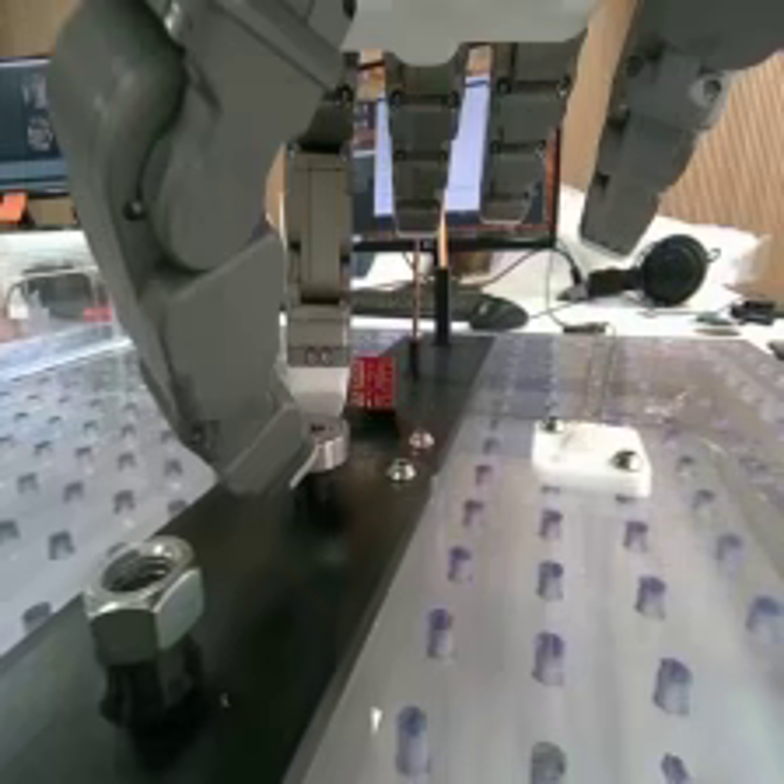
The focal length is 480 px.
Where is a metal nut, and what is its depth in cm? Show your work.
Position in the image: (148, 596)
Edges: (129, 547), (160, 651)
Apparent size = √((160 − 129)² + (651 − 547)²) = 109 px
Actual size ≈ 2.0 cm
Distance = focal length × actual size ÷ apparent size = 480 × 2.0 ÷ 109 = 8.8 cm
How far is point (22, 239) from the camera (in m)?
1.254
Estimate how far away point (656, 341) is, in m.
0.356
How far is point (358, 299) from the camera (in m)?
0.952
